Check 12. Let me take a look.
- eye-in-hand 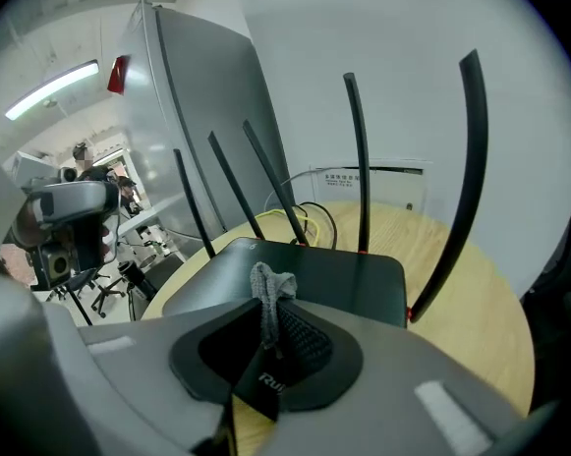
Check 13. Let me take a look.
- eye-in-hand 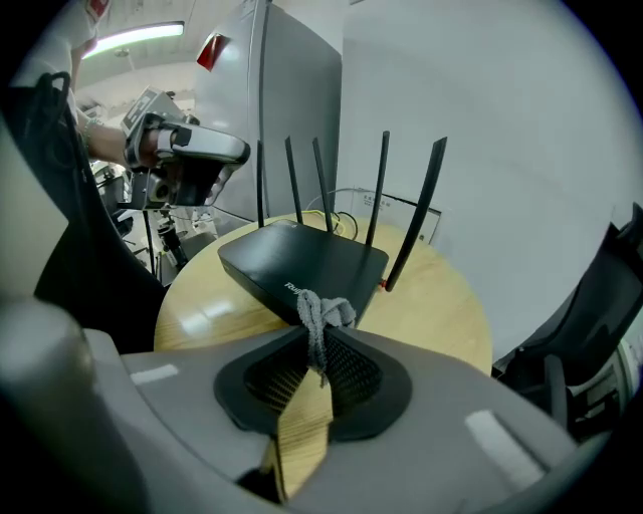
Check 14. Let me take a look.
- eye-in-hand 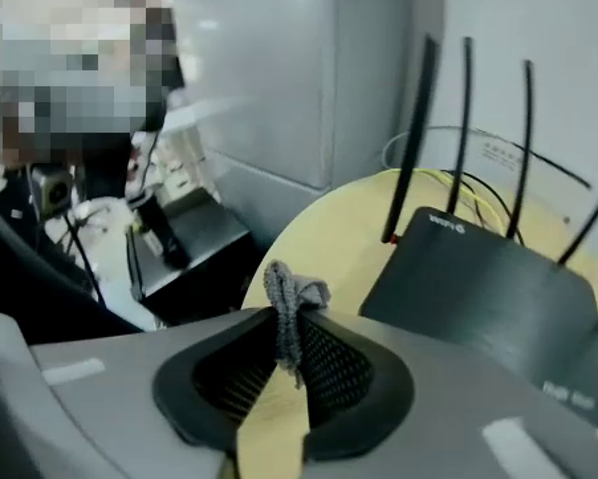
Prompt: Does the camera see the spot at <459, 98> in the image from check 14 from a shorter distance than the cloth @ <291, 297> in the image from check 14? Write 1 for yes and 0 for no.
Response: 0

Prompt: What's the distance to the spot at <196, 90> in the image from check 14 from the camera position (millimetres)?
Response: 433mm

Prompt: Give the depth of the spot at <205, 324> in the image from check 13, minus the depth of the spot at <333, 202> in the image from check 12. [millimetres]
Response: -230mm

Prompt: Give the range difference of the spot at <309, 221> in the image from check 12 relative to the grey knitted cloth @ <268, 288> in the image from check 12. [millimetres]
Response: 219mm

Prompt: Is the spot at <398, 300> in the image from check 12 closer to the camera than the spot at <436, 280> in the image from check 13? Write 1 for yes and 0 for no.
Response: 1

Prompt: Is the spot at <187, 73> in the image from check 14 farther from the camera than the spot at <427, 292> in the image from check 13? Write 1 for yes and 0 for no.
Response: 1

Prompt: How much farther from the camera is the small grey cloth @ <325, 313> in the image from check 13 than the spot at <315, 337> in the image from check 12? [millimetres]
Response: 44mm

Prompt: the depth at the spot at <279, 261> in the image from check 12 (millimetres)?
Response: 181mm

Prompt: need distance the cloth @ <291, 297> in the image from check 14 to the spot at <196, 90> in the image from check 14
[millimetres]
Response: 623mm

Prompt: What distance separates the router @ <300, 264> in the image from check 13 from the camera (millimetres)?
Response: 208mm

